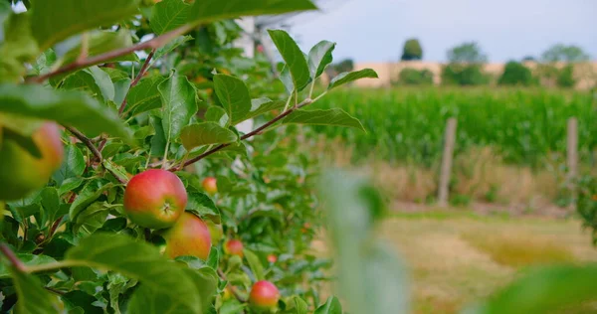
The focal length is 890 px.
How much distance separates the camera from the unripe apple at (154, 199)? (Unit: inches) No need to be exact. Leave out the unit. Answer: 35
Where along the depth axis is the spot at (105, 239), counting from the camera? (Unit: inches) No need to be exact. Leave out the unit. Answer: 33
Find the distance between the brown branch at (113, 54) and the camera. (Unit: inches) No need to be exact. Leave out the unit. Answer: 33
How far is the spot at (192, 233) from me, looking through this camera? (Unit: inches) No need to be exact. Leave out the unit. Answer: 36
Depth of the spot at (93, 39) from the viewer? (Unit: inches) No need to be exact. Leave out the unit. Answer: 34
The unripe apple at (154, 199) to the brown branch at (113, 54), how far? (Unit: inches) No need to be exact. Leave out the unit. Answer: 6
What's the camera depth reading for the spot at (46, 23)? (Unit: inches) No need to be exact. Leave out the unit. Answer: 33
